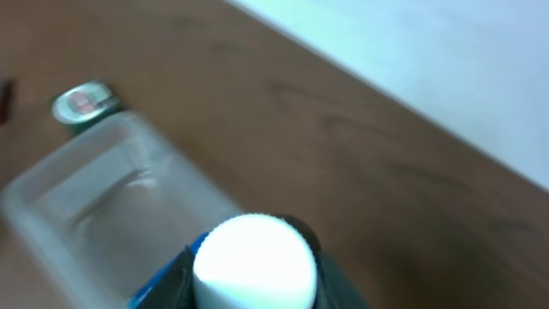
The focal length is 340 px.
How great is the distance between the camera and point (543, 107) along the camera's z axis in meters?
0.38

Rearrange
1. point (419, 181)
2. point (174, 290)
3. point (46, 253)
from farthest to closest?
point (419, 181), point (46, 253), point (174, 290)

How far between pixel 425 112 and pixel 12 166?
53.0cm

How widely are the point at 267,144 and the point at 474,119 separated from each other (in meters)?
0.26

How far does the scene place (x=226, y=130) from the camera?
44.3 cm

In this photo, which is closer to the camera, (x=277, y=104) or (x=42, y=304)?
(x=42, y=304)

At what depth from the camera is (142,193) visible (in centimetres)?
38.6

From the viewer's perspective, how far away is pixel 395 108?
1.617ft

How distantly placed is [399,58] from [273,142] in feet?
0.64

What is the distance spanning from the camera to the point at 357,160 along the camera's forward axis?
0.44 metres

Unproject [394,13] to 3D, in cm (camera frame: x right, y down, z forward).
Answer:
(14.2, -16.8, 41.5)

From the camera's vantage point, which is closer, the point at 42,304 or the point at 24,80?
the point at 42,304

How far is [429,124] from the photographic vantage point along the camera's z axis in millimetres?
485

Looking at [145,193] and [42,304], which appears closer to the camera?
[42,304]

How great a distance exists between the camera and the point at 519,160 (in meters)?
0.44

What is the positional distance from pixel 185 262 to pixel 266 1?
1.694 ft

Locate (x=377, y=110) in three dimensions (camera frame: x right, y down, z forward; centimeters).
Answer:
(14.2, -6.1, 48.7)

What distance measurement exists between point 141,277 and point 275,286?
31.3cm

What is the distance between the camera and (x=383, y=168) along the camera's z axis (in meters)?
0.44

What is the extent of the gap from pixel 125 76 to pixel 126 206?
19.6 centimetres

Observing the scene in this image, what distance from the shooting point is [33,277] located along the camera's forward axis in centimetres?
32.8

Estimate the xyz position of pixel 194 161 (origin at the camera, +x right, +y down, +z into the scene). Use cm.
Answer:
(-9.9, 0.8, 41.5)

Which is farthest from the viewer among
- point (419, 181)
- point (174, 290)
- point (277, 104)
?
point (277, 104)
